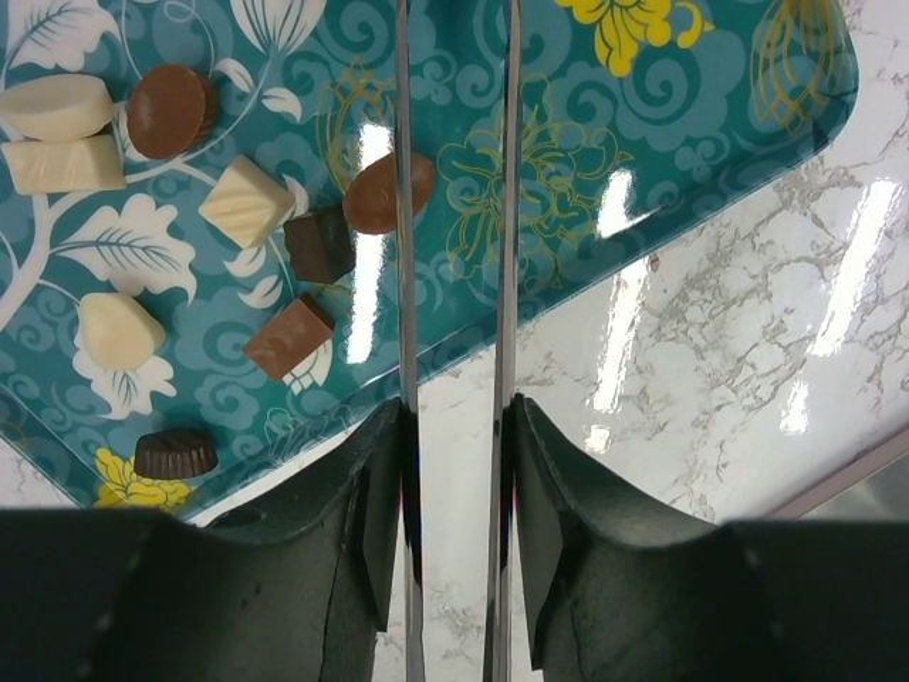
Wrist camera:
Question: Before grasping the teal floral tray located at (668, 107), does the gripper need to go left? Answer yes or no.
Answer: no

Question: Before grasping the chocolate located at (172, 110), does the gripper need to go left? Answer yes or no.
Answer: yes

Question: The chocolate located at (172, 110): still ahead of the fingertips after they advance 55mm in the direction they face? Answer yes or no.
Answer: yes

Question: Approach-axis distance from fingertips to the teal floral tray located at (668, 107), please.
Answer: About 0.118m, forward only.

